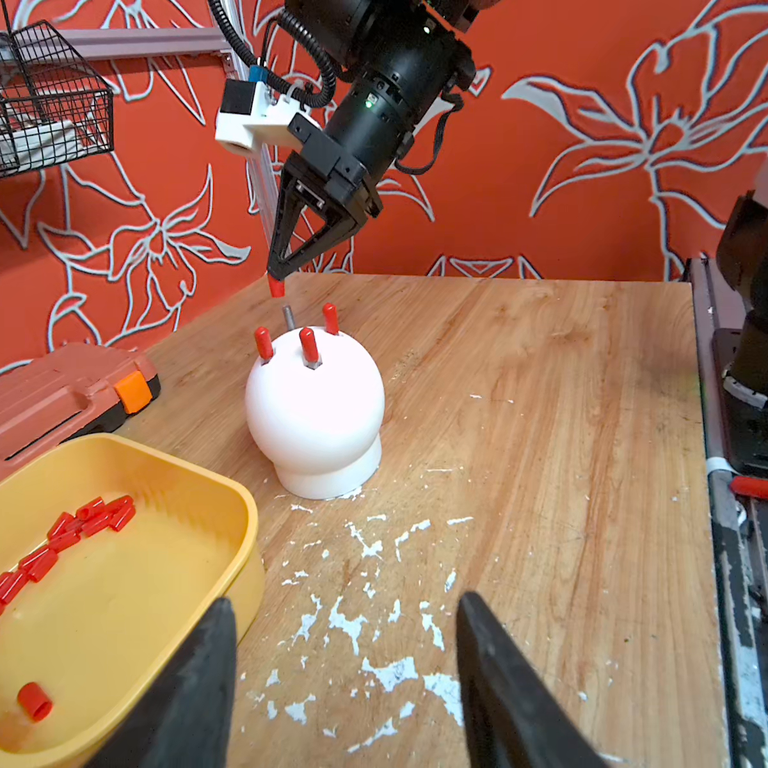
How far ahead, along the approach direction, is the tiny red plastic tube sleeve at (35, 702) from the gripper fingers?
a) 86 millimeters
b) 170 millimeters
a
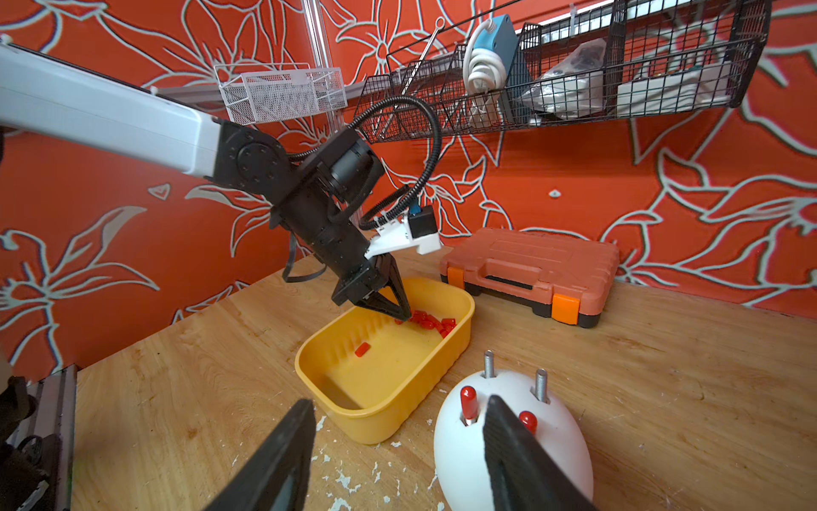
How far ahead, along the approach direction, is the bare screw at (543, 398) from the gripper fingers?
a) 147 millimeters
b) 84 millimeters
b
